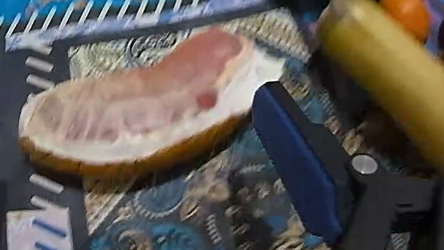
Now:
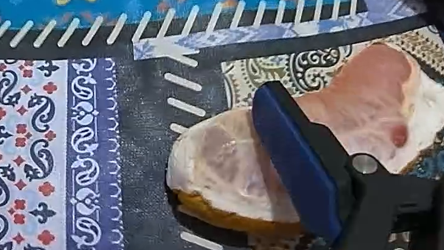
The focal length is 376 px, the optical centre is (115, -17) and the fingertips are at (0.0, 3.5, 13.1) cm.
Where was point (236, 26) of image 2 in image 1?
[84, 20]
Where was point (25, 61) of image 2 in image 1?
out of view
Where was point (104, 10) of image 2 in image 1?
out of view
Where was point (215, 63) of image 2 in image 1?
[64, 49]
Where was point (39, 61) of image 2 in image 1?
out of view
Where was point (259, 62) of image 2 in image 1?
[100, 47]
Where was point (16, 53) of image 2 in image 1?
out of view
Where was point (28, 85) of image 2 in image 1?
out of view
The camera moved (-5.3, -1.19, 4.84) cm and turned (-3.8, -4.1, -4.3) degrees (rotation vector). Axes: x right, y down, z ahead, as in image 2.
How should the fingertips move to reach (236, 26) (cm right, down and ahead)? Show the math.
In image 1: (84, 20)
Lens distortion: small
With the camera's turn undone = (84, 20) rotated by (3.8, 4.1, 4.3) degrees = (109, -7)
Shift in x = 109 - 236 = -127 px
Pixels from centre = 109 - 115 = -6 px
Depth = (focal length * move right - pixels from centre * move ahead) / shift = (376 * (-5.3) - (-6) * 4.84) / (-127) = (-1992.8 - (-29.04)) / (-127) = -1963.76 / (-127) = 15.5 cm
Right of the camera ~ 5.2 cm
Down from the camera ~ 1.8 cm
Offset = (right, down, depth) - fingertips = (5.2, 1.8, 15.5) - (0.0, 3.5, 13.1) = (5.2, -1.7, 2.4) cm
Would the fingertips close on that exact spot? no
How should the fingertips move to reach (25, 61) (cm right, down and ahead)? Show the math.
In image 1: out of view, so can't triangulate
Depth ~ 14.7 cm
Right of the camera ~ -3.6 cm
Down from the camera ~ 3.2 cm
Offset = (right, down, depth) - fingertips = (-3.6, 3.2, 14.7) - (0.0, 3.5, 13.1) = (-3.6, -0.3, 1.6) cm
Would the fingertips close on that exact spot? no
